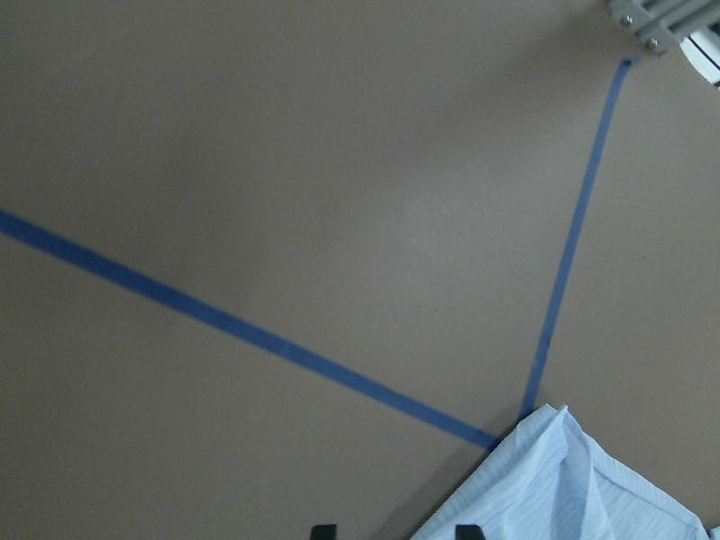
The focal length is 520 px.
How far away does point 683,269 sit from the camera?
42.9cm

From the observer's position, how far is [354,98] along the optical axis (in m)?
0.328

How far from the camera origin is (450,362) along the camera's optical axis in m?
0.317

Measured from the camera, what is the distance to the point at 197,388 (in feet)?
0.851

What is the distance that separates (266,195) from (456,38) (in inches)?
7.44

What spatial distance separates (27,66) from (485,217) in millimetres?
273

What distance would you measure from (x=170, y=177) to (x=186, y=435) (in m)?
0.131

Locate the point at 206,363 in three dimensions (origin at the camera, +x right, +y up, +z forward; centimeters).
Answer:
(-7.7, -4.6, 26.3)

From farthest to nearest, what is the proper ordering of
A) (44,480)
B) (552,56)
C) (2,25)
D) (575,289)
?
(552,56) → (575,289) → (2,25) → (44,480)

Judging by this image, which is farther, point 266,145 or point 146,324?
point 266,145

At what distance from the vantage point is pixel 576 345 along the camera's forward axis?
36.6 centimetres

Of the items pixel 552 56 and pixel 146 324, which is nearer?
pixel 146 324

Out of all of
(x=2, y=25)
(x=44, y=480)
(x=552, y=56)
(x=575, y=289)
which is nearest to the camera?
(x=44, y=480)

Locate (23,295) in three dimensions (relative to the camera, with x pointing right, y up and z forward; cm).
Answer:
(-15.3, -1.0, 23.6)

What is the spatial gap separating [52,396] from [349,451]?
14.8 centimetres

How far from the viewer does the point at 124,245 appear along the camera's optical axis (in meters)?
0.257

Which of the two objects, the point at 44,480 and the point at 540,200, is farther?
the point at 540,200

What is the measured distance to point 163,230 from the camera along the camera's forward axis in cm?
26.6

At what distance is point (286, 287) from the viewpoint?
0.942 ft

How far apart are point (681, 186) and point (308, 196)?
33.8 cm

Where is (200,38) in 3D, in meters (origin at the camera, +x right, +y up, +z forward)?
(-0.089, 0.131, 0.293)

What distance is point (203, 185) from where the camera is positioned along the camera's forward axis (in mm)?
279

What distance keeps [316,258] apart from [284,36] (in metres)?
0.137
